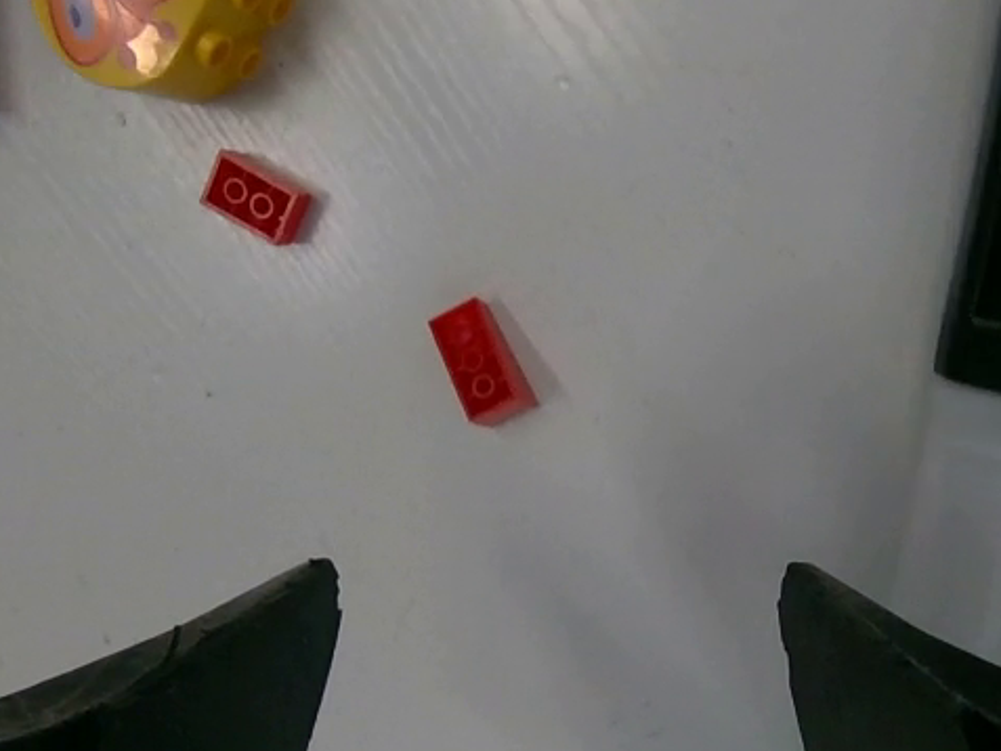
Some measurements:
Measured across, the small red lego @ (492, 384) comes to 1.8 cm.
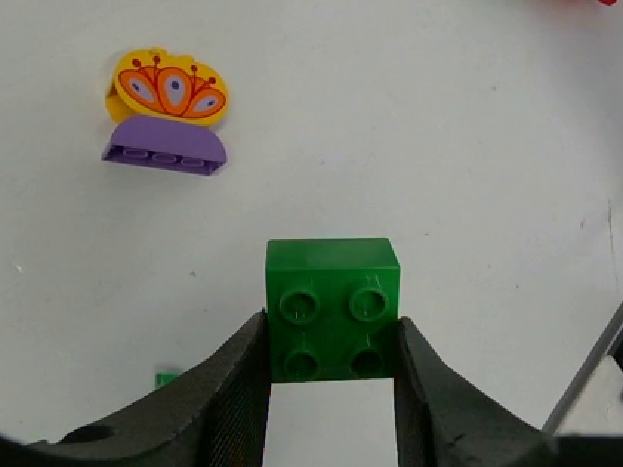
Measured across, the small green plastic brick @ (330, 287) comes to 3.1 cm.
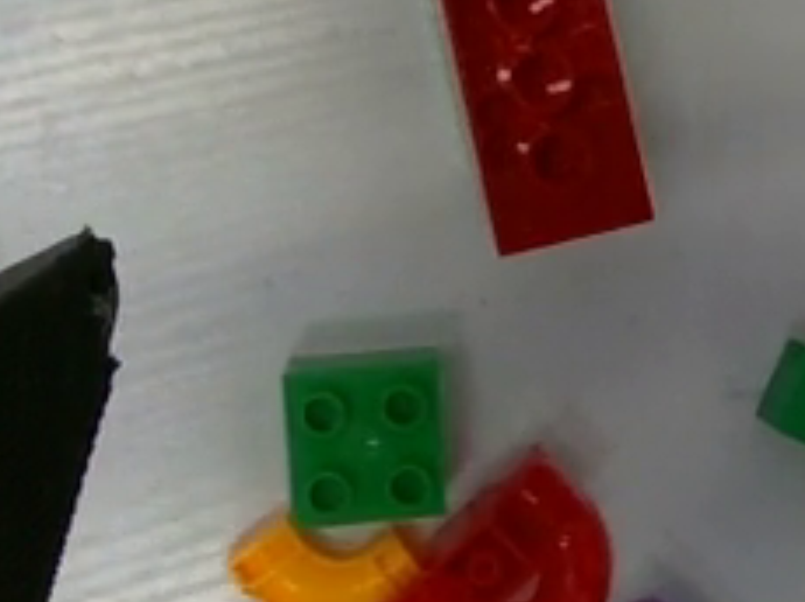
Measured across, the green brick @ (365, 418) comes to 3.2 cm.
